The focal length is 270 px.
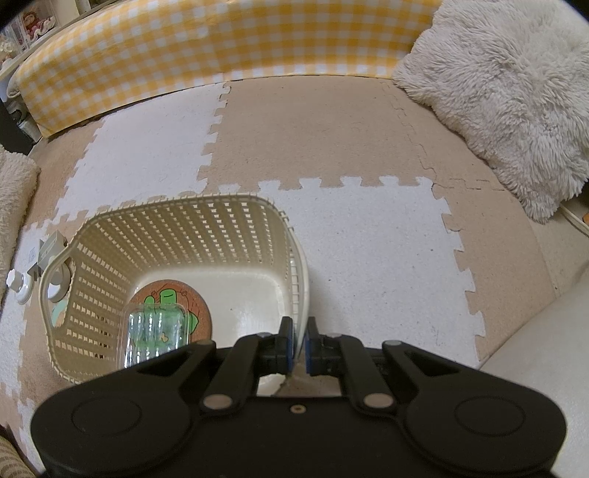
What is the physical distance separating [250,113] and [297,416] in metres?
0.421

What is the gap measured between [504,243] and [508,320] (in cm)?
9.7

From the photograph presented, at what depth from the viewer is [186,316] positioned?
0.736ft

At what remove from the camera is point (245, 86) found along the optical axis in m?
0.422

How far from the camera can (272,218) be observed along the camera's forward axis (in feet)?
0.591

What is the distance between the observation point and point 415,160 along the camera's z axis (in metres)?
0.322

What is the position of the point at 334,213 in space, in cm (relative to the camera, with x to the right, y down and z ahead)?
(3.5, -4.3, 28.5)

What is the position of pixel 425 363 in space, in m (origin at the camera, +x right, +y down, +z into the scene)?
(0.036, 0.032, 0.070)

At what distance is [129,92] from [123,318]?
46.7cm

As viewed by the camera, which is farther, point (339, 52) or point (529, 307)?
point (339, 52)

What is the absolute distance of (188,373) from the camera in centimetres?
6.2

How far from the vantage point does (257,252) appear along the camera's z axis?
23.0 cm

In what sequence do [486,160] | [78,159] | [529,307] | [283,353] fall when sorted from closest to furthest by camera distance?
[283,353], [529,307], [486,160], [78,159]

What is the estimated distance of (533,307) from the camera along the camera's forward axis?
227 millimetres

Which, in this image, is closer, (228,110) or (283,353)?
(283,353)

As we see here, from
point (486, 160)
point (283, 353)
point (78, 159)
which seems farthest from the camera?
point (78, 159)

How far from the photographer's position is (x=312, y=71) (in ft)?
1.407

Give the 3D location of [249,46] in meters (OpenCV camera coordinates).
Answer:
(-0.090, -0.360, 0.367)

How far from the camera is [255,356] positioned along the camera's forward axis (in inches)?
3.24

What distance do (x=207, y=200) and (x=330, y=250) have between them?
0.427 ft

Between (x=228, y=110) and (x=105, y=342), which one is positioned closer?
(x=105, y=342)

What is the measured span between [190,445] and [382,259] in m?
0.245

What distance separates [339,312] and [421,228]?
0.130m
